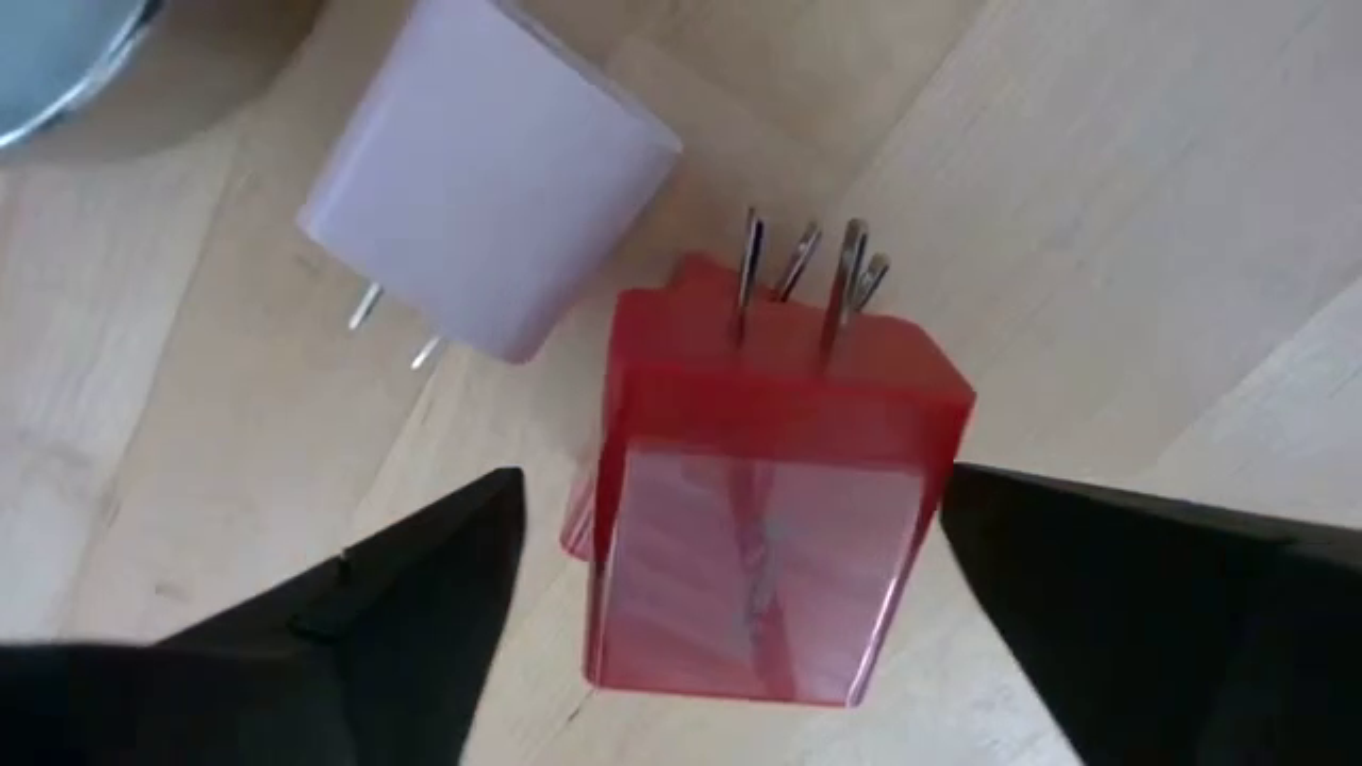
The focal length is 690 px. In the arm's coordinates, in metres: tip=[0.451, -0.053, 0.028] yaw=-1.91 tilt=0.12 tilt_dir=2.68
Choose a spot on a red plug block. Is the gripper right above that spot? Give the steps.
Red plug block: pixel (756, 554)
Going straight down, the gripper lands at: (745, 499)
Error right in the image ≈ 0.000 m
Error up in the image ≈ 0.004 m
Image right, in the arm's axes = (cos(yaw), sin(yaw)) = (cos(-1.91), sin(-1.91)) = (-0.333, -0.943)
Image up, in the arm's axes = (-sin(yaw), cos(yaw)) = (0.943, -0.333)
Move = error right · image right + error up · image up = 0.000 · (-0.333, -0.943) + 0.004 · (0.943, -0.333) = (0.004, -0.001) m
Goal = tip + move = (0.451, -0.053) + (0.004, -0.001) = (0.455, -0.054) m
Length of the move = √(0.004² + (-0.001)²) = 0.004 m
Lined up (within 0.02 m)? 0.004 < 0.02, so yes
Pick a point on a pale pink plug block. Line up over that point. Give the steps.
Pale pink plug block: pixel (486, 203)
Going straight down, the gripper lands at: (745, 499)
Error right in the image ≈ -0.039 m
Error up in the image ≈ 0.044 m
Image right, in the arm's axes = (cos(yaw), sin(yaw)) = (cos(-1.91), sin(-1.91)) = (-0.333, -0.943)
Image up, in the arm's axes = (-sin(yaw), cos(yaw)) = (0.943, -0.333)
Move = error right · image right + error up · image up = -0.039 · (-0.333, -0.943) + 0.044 · (0.943, -0.333) = (0.054, 0.022) m
Goal = tip + move = (0.451, -0.053) + (0.054, 0.022) = (0.505, -0.031) m
Length of the move = √(0.054² + 0.022²) = 0.058 m
Lined up before the move (within 0.02 m)? 0.058 ≥ 0.02, so no
